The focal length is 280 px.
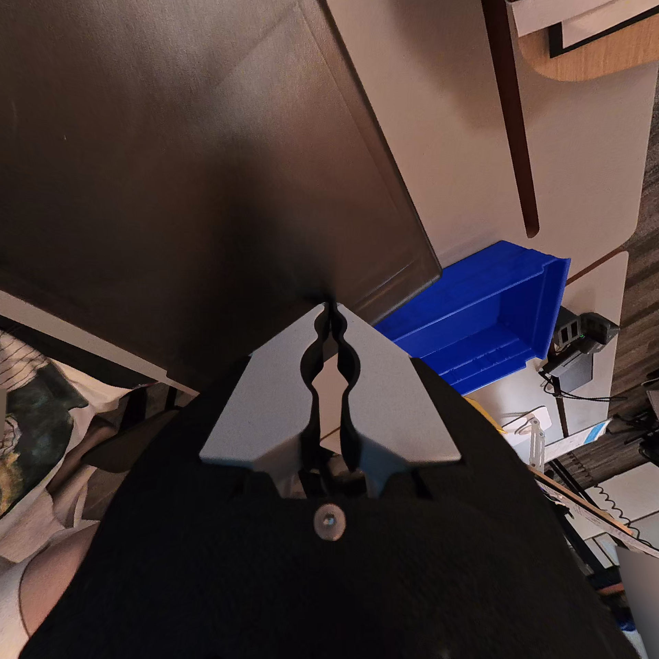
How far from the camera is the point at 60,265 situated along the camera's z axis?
111 millimetres

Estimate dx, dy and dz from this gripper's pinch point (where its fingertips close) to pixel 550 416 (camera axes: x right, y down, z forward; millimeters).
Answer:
(767, 317, 807)

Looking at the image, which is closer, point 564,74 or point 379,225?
point 379,225

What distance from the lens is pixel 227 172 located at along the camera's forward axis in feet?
0.35

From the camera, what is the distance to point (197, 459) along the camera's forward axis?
64 millimetres

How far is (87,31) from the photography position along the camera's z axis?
77 millimetres

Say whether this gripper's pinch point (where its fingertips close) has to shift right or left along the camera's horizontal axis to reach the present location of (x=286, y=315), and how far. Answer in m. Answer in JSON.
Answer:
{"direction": "left", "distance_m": 0.024}

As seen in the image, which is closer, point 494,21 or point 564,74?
point 564,74

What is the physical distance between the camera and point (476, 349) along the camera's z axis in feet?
1.73

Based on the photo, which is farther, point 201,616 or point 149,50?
point 149,50

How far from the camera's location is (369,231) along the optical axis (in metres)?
0.14

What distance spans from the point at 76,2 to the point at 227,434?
120 mm

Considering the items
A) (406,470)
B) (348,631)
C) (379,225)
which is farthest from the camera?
(379,225)

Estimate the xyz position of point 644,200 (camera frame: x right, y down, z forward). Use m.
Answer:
(1.589, -0.648, 1.393)

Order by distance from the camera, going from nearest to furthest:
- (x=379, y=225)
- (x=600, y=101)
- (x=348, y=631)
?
1. (x=348, y=631)
2. (x=379, y=225)
3. (x=600, y=101)

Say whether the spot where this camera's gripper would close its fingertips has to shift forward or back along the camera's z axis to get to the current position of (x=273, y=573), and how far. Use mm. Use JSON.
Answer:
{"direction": "back", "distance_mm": 109}

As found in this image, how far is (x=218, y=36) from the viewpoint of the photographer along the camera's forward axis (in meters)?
0.08

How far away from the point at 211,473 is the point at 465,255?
0.46 metres

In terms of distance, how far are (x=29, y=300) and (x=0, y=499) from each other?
1.341 ft

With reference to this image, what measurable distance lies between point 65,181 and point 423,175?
346 millimetres

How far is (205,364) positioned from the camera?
16.1 centimetres

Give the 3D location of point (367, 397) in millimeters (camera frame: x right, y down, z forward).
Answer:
(11, 20, 79)

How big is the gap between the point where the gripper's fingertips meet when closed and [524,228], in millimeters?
427

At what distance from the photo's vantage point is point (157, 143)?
0.10m

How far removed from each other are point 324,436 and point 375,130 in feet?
2.13

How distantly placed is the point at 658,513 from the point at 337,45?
6.55m

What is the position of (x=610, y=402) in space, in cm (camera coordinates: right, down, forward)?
(307.8, 80.2, 302.6)
